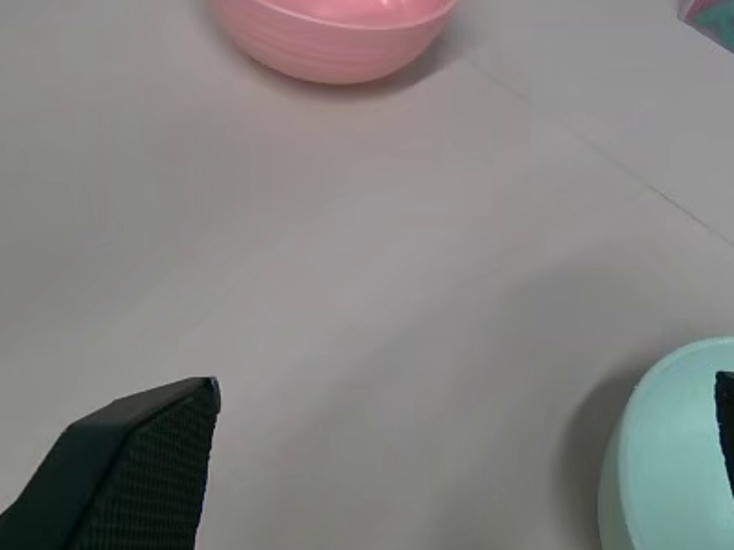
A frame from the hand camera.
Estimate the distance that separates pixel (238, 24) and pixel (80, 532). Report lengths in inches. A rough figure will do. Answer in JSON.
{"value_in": 12}
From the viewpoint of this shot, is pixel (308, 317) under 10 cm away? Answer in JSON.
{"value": false}
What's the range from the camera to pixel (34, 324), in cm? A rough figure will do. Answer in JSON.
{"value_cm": 26}
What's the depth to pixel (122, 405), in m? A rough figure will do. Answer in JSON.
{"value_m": 0.09}
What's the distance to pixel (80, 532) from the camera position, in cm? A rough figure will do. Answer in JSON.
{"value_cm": 6}
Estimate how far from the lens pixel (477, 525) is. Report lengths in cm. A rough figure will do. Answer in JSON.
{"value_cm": 25}
